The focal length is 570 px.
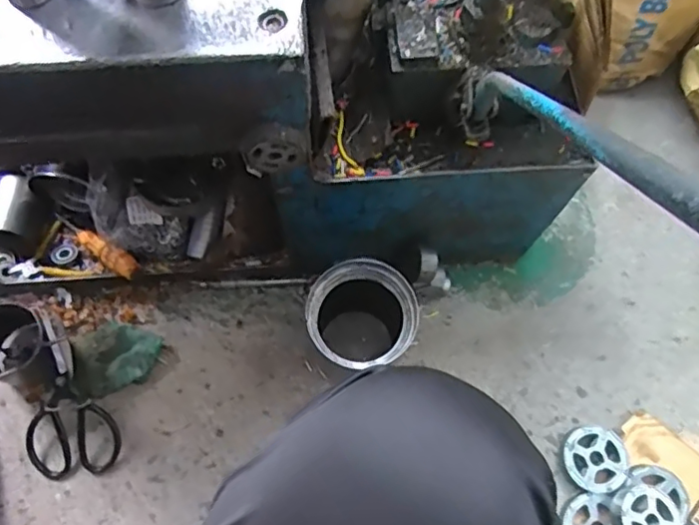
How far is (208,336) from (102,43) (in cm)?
45.5

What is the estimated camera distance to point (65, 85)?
405mm

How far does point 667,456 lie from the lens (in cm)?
72.4

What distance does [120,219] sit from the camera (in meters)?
0.73

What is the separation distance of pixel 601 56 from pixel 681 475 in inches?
20.61

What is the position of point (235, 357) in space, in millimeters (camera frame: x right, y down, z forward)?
(-153, 128, 774)

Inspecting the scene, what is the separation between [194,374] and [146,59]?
0.47 meters

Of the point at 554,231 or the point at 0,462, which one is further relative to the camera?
the point at 554,231

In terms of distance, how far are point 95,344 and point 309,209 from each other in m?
0.35

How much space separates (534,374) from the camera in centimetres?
77.4

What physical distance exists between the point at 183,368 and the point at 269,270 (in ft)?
0.56

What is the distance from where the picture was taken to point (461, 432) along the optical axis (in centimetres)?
25.7

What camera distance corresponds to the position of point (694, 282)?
820mm

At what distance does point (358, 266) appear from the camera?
0.64 meters

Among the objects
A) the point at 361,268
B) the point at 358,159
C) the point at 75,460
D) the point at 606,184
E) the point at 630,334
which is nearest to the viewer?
the point at 358,159

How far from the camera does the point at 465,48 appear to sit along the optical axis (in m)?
0.51

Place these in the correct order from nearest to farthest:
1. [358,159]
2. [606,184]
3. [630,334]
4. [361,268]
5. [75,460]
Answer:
[358,159] → [361,268] → [75,460] → [630,334] → [606,184]

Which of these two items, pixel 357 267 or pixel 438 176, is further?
pixel 357 267

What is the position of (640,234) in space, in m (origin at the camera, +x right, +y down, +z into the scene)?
(0.429, -0.042, 0.847)

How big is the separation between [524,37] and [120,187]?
1.685ft

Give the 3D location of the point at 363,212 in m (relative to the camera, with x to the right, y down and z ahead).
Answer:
(0.015, -0.055, 0.629)

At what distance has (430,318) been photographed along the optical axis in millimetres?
793

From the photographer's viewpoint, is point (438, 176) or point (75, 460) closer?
point (438, 176)
